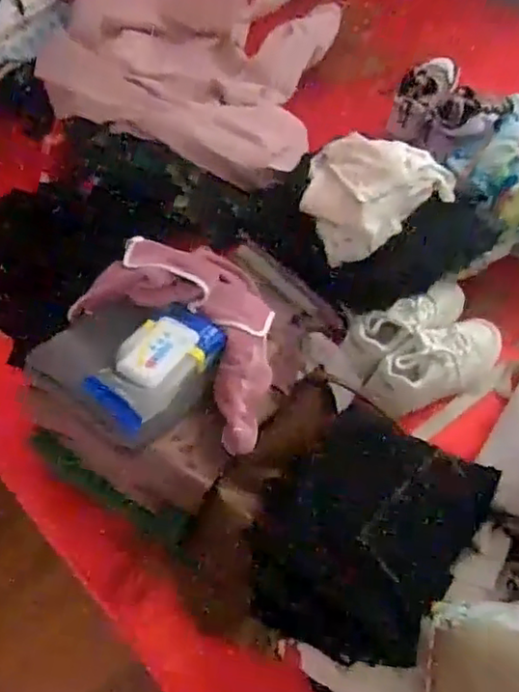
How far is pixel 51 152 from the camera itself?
1.253 m

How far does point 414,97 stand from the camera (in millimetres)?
1303

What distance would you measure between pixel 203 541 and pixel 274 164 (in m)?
0.722

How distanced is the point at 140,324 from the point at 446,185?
1.776 ft

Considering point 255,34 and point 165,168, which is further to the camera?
point 255,34

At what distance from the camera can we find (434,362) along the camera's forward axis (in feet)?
3.237

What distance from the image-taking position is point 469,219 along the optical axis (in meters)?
1.144

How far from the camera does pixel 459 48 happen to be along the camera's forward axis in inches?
68.08

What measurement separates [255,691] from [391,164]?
0.754 m

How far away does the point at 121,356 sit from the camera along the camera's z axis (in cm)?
78.8

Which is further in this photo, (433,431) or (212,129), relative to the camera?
(212,129)

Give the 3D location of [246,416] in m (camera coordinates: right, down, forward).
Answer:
(-0.017, 0.092, 0.814)

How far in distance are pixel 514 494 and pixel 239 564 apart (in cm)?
40.9

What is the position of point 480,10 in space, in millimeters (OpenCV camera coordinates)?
(572, -868, 1662)

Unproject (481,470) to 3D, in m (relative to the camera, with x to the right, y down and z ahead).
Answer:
(0.297, 0.167, 0.846)

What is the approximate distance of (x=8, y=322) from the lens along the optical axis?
118.4cm

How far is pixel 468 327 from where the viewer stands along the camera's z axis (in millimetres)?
1015

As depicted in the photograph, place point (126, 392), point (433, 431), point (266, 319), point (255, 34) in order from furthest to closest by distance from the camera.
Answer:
point (255, 34), point (433, 431), point (266, 319), point (126, 392)

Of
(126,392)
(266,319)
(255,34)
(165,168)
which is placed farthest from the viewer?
(255,34)

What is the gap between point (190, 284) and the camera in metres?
0.823

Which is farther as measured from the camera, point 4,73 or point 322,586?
point 4,73

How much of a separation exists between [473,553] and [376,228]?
1.587ft

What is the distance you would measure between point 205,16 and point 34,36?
368mm
